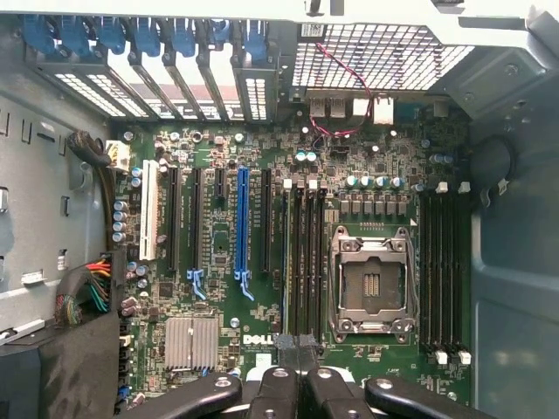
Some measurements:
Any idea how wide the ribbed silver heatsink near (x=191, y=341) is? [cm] 4.4
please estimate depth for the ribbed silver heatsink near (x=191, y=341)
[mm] 296
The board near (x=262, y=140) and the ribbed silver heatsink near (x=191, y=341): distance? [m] 0.188
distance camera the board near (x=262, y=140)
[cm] 31.4
